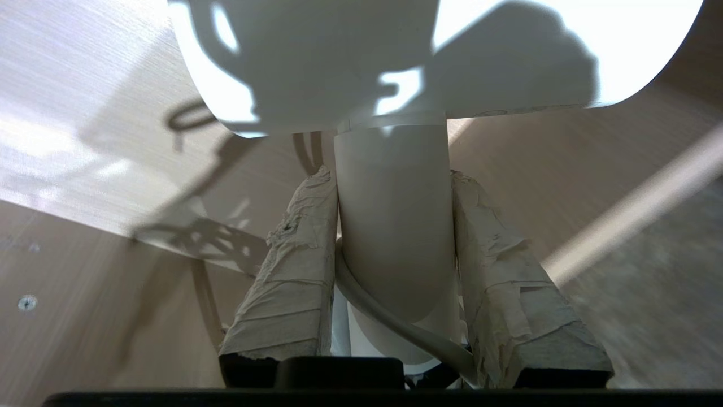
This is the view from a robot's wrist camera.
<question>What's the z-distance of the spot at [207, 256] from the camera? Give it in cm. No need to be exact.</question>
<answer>approximately 30 centimetres</answer>
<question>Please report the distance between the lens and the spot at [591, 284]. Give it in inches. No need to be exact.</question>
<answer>approximately 10 inches</answer>
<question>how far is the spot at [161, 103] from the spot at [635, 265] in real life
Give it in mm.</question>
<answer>approximately 317 millimetres</answer>
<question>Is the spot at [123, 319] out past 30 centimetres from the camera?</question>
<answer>no</answer>
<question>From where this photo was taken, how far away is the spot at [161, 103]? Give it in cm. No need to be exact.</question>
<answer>approximately 21 centimetres</answer>
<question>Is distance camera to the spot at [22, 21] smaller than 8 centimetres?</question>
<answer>no</answer>
